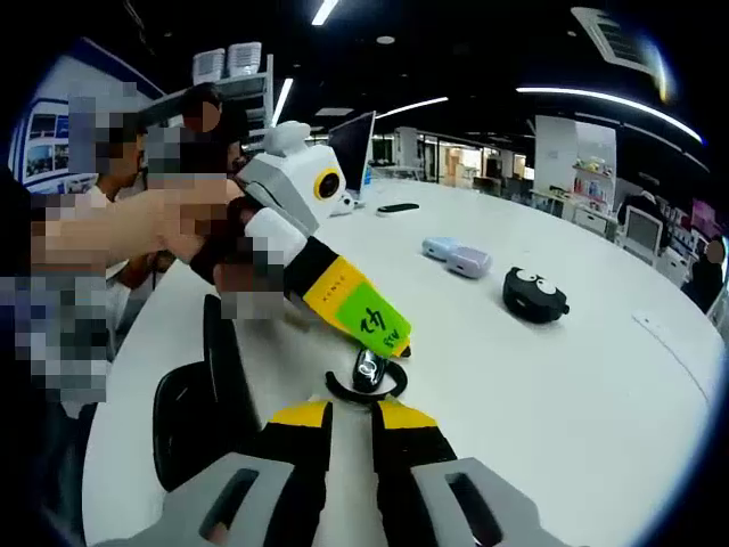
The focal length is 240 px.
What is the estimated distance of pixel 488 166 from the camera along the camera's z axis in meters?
4.317

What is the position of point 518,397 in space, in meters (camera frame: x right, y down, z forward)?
(0.104, 0.070, 0.117)

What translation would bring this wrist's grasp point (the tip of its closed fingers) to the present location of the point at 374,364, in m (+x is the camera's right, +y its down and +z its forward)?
(0.000, -0.008, 0.016)

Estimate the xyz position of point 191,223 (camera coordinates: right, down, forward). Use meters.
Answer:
(-0.107, -0.042, 0.127)

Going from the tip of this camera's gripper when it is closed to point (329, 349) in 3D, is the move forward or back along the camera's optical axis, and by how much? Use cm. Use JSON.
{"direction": "forward", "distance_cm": 4.2}

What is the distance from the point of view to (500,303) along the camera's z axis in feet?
0.683

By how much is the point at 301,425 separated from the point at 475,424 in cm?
9.6

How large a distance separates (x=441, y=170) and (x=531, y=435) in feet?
18.380

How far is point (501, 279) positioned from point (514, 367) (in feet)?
0.472

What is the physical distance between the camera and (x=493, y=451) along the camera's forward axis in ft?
0.295

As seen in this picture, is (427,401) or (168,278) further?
(168,278)

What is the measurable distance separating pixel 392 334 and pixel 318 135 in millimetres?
5854

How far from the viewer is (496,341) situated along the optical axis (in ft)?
0.541

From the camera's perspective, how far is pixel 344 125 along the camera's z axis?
63.9 centimetres

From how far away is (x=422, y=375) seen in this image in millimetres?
144

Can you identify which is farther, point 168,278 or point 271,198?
point 168,278

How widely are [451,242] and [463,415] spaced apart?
0.237 m

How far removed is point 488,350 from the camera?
0.157 metres

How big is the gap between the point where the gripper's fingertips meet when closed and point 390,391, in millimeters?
12

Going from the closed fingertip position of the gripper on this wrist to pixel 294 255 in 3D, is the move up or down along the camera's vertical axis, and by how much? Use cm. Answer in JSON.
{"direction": "up", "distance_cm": 7.1}

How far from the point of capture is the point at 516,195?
3.890 m

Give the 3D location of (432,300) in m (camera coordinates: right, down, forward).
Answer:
(0.072, 0.011, 0.219)

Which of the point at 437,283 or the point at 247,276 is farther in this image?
the point at 437,283

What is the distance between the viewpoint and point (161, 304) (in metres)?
0.225

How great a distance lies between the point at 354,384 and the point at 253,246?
98 millimetres

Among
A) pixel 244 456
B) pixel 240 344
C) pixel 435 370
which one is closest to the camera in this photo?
pixel 244 456

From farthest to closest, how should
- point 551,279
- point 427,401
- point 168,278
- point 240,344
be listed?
1. point 168,278
2. point 551,279
3. point 240,344
4. point 427,401
